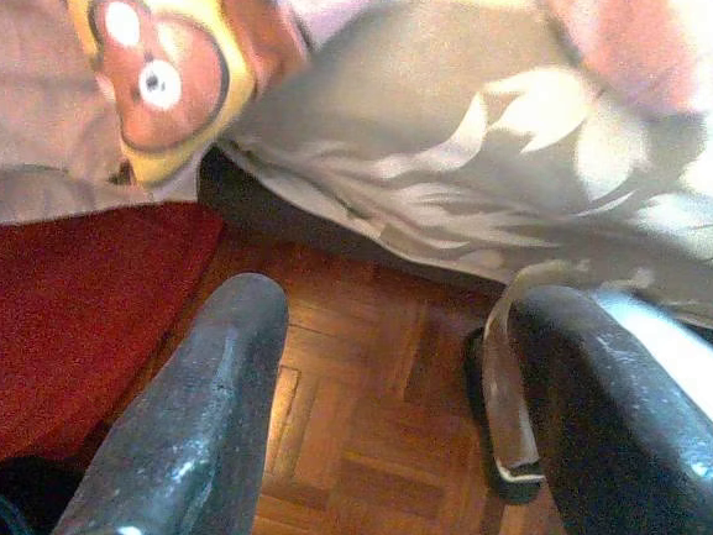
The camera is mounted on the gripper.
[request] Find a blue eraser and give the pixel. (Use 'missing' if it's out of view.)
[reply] missing
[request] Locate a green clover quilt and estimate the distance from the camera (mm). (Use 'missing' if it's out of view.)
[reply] missing
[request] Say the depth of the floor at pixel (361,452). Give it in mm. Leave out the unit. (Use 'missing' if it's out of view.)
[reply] 617
